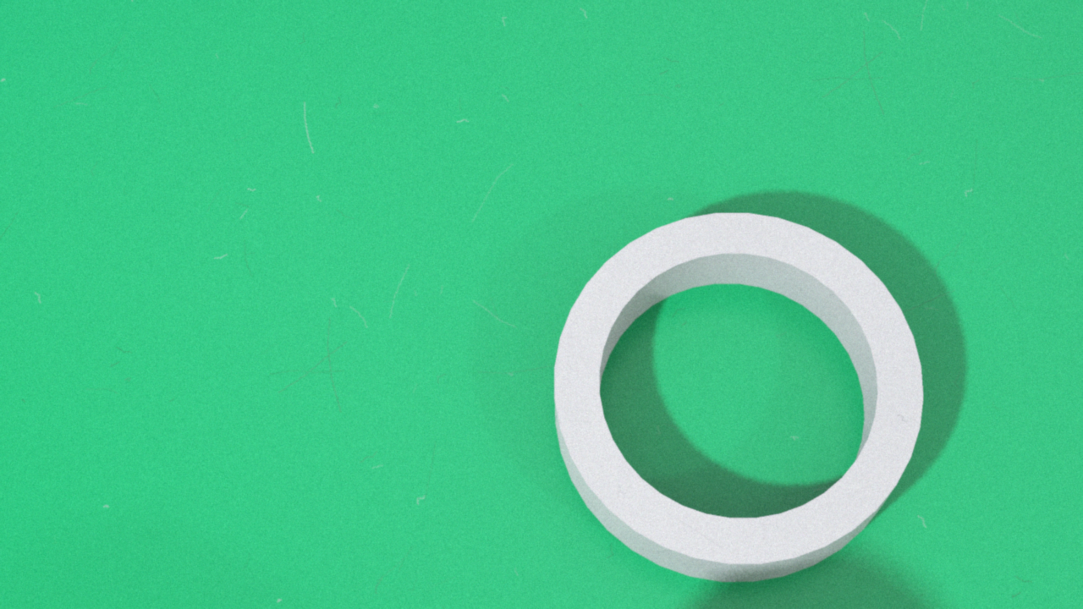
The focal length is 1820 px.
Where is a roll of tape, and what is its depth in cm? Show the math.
Pixel: (794, 277)
Endpoints: (739, 213), (739, 581)
Size in the image = 581 - 213 = 368 px
Real size ≈ 10.3 cm
Depth = focal length * real size / size in the image = 1820 * 10.3 / 368 = 50.9 cm
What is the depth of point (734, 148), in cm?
54.7
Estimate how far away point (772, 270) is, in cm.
51.6
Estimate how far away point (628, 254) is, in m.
0.51
